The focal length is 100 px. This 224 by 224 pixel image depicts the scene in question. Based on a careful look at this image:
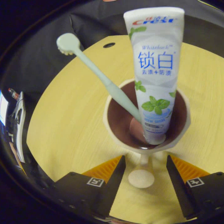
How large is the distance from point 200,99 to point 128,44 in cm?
27.1

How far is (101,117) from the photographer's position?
0.631 feet

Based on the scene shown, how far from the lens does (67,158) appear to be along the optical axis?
20.1cm

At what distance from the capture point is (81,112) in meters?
0.215

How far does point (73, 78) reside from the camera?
0.891 ft

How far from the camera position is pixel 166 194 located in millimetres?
103

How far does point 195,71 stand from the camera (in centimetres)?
15.0

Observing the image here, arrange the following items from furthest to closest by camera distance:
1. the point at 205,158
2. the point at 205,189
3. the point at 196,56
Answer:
the point at 196,56 → the point at 205,158 → the point at 205,189

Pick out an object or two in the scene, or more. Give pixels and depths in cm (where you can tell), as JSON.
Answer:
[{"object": "white toothpaste tube", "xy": [156, 77]}, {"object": "cream cup", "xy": [147, 146], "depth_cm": 14.2}, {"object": "pale green toothbrush", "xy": [92, 68]}]

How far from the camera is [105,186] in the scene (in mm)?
64

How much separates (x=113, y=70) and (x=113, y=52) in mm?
96

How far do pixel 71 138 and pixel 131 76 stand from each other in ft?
0.643

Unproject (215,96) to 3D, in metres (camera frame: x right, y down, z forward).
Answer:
(0.193, -0.043, 0.119)

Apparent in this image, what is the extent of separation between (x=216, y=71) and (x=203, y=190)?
272 mm

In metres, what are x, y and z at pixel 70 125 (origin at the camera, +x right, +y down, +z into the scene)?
(-0.098, 0.031, 0.219)

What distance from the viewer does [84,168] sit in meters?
0.177

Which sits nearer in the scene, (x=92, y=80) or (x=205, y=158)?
(x=205, y=158)

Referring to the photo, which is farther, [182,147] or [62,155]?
[62,155]
